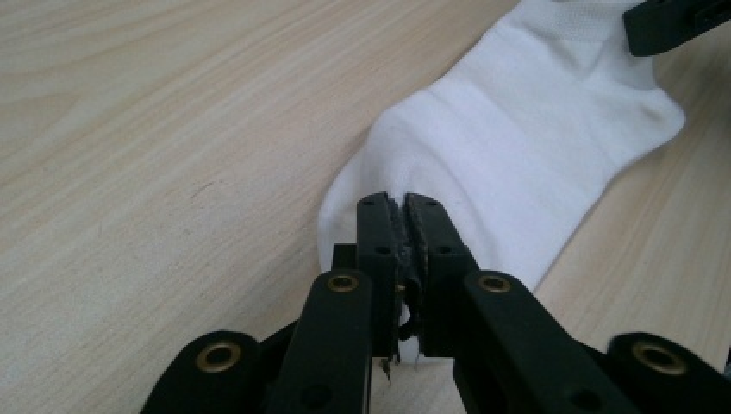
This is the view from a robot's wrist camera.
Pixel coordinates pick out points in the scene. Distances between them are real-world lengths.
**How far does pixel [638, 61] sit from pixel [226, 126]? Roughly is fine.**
19 cm

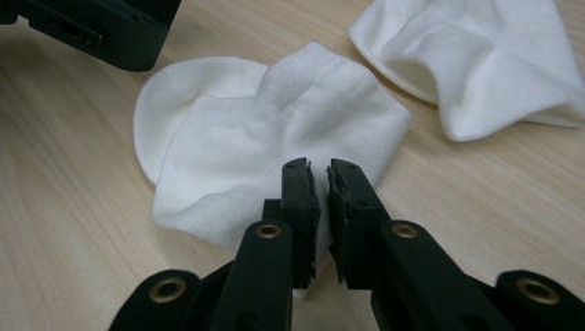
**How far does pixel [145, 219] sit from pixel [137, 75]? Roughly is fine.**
8 cm

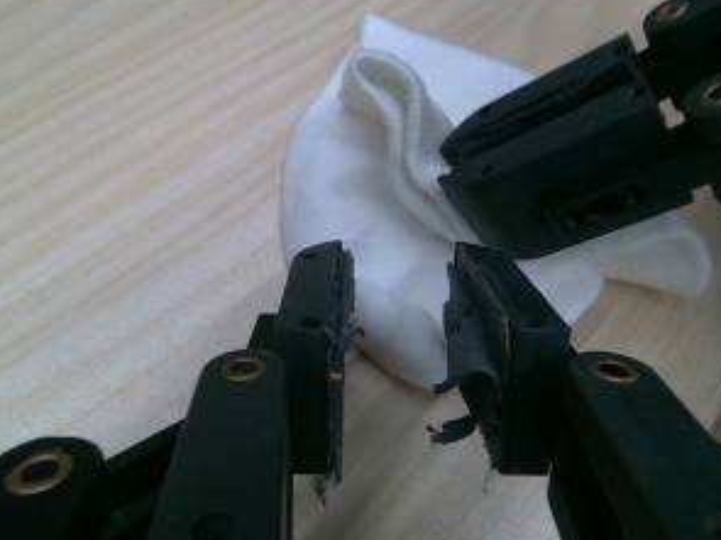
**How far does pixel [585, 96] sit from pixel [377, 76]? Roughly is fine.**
4 cm

